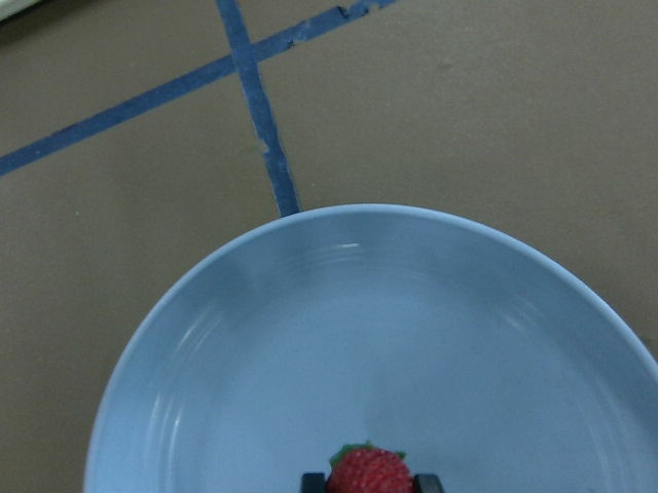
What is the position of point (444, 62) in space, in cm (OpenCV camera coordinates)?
(4.6, -7.4, 19.1)

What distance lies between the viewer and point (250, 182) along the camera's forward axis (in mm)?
203

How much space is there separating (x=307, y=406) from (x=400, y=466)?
48mm

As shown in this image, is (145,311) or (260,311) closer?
(260,311)

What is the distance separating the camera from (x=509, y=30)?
0.187 metres

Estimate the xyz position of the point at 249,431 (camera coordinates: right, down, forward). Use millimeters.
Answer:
(-31, 72, 182)

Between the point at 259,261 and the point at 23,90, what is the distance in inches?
6.57

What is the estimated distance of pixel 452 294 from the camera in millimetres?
170

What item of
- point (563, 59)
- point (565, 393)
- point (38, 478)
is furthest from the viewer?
point (38, 478)

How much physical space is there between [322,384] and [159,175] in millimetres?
117

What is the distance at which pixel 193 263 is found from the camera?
8.02 inches

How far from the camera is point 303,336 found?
0.182m

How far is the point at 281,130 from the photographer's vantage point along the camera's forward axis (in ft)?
0.667

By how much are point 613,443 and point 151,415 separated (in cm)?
16.1

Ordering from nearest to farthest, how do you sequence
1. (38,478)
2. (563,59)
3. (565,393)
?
(565,393) < (563,59) < (38,478)

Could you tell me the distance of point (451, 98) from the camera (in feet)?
0.618

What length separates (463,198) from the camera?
0.181 m

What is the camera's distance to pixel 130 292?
0.208 metres

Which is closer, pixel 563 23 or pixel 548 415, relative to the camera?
pixel 548 415

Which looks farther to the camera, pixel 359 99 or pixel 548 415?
pixel 359 99

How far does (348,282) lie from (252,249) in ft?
0.123

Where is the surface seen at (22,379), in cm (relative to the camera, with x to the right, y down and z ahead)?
(-13.9, 6.1, 21.4)

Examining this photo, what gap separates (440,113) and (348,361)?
0.103 meters
